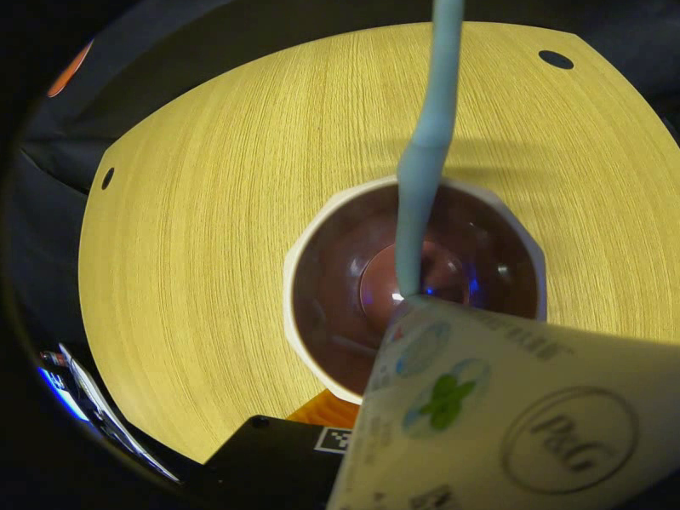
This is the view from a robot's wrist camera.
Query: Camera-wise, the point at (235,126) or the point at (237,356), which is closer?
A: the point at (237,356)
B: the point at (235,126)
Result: A
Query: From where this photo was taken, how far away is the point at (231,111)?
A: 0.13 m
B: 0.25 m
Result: B
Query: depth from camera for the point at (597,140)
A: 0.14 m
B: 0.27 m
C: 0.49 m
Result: A
